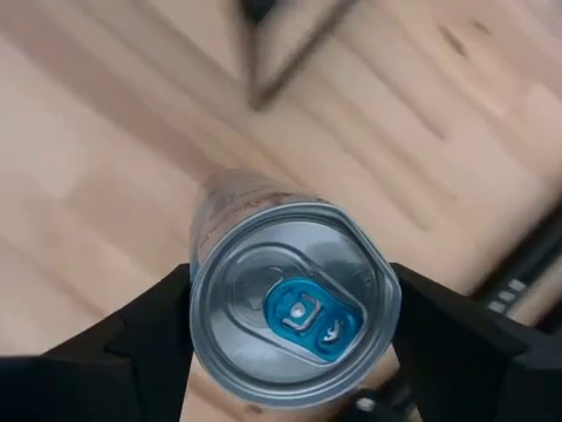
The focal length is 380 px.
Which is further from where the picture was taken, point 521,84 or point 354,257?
point 521,84

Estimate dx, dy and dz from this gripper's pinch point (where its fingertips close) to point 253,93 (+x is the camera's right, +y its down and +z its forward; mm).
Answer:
(-23, -99, 147)

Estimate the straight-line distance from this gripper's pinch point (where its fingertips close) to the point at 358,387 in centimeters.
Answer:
21.9

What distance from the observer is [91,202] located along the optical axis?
0.257 m

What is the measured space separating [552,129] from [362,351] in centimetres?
27.0

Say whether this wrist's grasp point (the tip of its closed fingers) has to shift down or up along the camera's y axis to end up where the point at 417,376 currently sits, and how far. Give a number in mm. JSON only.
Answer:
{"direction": "down", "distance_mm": 18}

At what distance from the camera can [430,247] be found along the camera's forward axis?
0.925 feet

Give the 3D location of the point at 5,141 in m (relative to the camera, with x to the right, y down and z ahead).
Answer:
(-0.188, -0.048, 0.246)

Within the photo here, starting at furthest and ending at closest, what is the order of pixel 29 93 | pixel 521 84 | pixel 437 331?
pixel 521 84 > pixel 29 93 > pixel 437 331

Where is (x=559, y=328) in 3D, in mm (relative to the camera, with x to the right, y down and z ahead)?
(196, 83, 276)

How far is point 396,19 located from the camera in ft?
0.844

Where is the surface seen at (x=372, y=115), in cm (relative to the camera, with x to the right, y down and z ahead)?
(6.3, -6.6, 26.5)

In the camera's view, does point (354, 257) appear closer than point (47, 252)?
Yes

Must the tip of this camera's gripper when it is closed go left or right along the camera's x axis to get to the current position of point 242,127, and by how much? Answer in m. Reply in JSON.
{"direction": "left", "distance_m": 0.031}

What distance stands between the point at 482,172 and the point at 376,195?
0.258 feet

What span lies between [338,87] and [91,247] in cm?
20.5

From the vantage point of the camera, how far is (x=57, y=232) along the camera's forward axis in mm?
257

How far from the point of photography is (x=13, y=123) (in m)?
0.245

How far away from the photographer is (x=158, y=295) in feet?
0.268

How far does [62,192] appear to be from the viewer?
10.00 inches

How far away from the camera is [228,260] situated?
0.273ft

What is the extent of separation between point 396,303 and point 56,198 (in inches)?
9.69

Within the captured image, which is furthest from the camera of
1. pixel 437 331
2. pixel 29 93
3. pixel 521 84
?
pixel 521 84

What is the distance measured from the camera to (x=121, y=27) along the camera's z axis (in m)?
0.244

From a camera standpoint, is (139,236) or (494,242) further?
(494,242)

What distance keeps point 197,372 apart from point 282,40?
24.4 cm

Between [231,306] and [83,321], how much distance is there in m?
0.233
